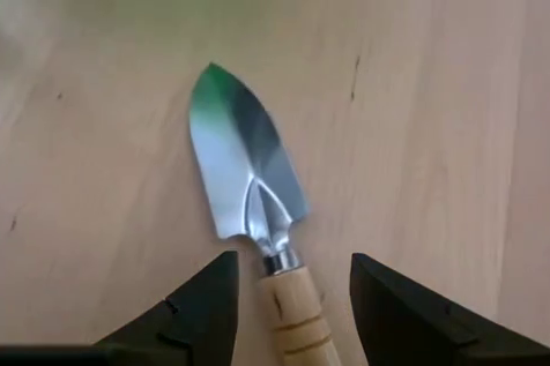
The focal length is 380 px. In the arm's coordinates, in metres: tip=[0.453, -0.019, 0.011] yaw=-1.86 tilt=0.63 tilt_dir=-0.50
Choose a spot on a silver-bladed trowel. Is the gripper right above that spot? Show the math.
Silver-bladed trowel: pixel (253, 188)
Where the gripper would land: (285, 274)
Error right in the image ≈ -0.011 m
Error up in the image ≈ 0.030 m
Image right, in the arm's axes = (cos(yaw), sin(yaw)) = (cos(-1.86), sin(-1.86)) = (-0.285, -0.958)
Image up, in the arm's axes = (-sin(yaw), cos(yaw)) = (0.958, -0.285)
Move = error right × image right + error up × image up = -0.011 × (-0.285, -0.958) + 0.030 × (0.958, -0.285) = (0.032, 0.002) m
Goal = tip + move = (0.453, -0.019) + (0.032, 0.002) = (0.485, -0.017) m
Length of the move = √(0.032² + 0.002²) = 0.032 m
Lined up (within 0.02 m)? 0.032 ≥ 0.02, so no
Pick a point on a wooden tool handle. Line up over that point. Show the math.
Wooden tool handle: pixel (302, 329)
Where the gripper would land: (285, 274)
Error right in the image ≈ 0.005 m
Error up in the image ≈ -0.017 m
Image right, in the arm's axes = (cos(yaw), sin(yaw)) = (cos(-1.86), sin(-1.86)) = (-0.285, -0.958)
Image up, in the arm's axes = (-sin(yaw), cos(yaw)) = (0.958, -0.285)
Move = error right × image right + error up × image up = 0.005 × (-0.285, -0.958) + (-0.017) × (0.958, -0.285) = (-0.018, 0.000) m
Goal = tip + move = (0.453, -0.019) + (-0.018, 0.000) = (0.435, -0.019) m
Length of the move = √((-0.018)² + 0.000²) = 0.018 m
Lined up before the move (within 0.02 m)? 0.018 < 0.02, so yes
